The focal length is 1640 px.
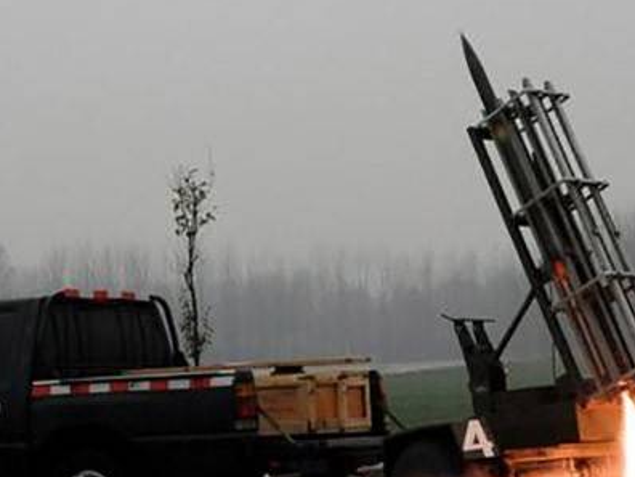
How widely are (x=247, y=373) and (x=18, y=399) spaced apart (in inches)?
78.3

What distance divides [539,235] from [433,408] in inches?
1746

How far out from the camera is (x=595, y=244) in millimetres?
12157

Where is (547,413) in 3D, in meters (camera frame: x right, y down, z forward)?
(1.70, 1.29, 12.15)

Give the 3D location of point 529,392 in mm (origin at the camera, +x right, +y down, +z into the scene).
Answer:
(1596, 1157, 12369)

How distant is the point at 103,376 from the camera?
13.7 m

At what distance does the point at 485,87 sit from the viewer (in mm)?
12882

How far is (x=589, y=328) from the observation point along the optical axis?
12061mm

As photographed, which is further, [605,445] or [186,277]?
[186,277]

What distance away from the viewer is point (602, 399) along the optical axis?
12042mm

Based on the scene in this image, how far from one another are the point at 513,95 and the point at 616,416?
2.54 metres

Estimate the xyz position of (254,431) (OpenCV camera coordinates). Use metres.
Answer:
(-0.49, 1.49, 12.64)

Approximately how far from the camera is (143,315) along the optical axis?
1482 centimetres

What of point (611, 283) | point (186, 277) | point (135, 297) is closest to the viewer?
point (611, 283)

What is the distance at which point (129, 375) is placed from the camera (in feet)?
43.6

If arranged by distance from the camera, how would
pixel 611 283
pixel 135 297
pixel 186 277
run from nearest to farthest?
pixel 611 283 → pixel 135 297 → pixel 186 277

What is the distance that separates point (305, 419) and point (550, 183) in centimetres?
267

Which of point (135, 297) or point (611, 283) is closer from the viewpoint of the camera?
point (611, 283)

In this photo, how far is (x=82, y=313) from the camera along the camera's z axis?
1404 centimetres

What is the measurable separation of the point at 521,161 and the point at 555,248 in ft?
2.34

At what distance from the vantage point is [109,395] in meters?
12.9

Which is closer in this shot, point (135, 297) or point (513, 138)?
point (513, 138)

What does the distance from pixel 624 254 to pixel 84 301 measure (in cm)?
469
